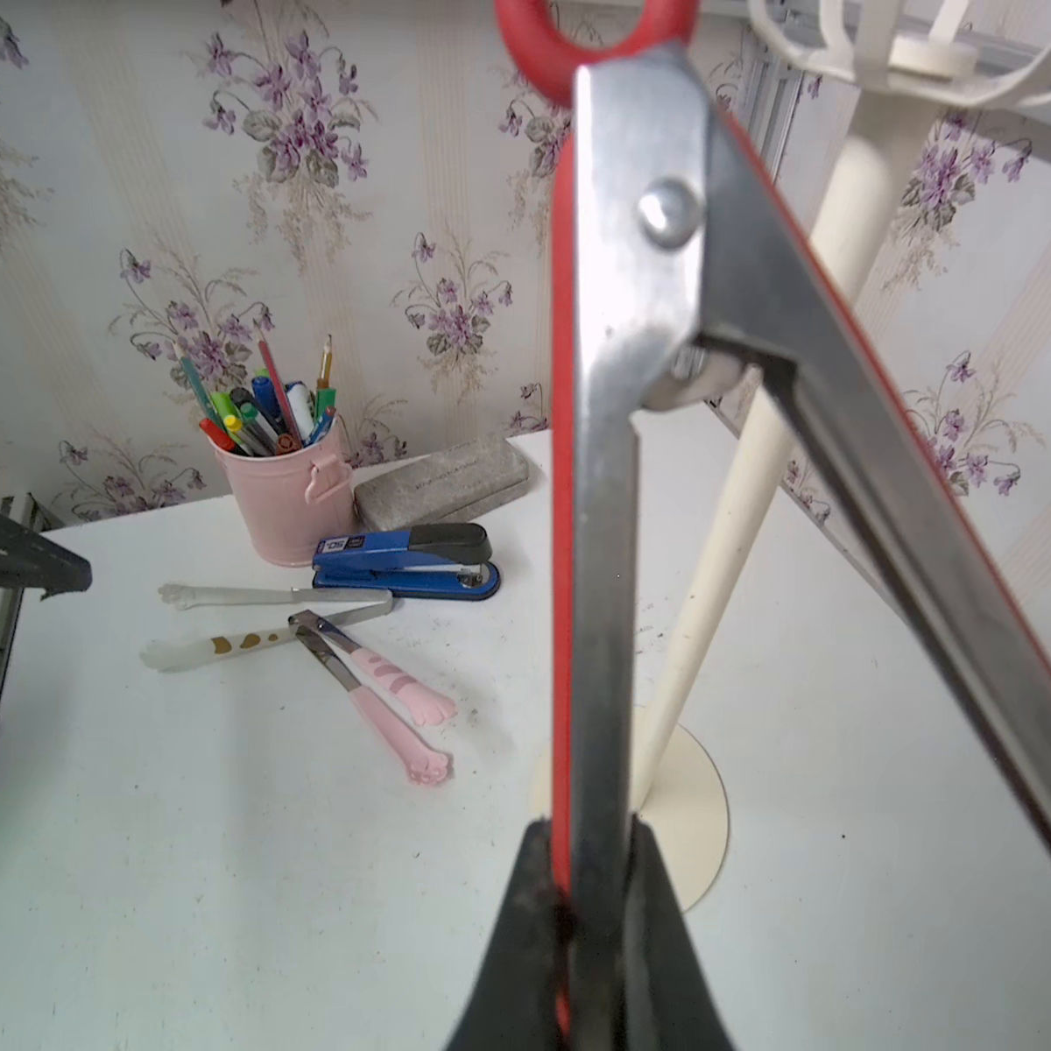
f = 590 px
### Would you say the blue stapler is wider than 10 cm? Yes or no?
no

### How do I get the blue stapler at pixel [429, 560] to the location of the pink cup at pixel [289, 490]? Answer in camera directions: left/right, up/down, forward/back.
left 10.3 cm, up 5.3 cm, back 3.0 cm

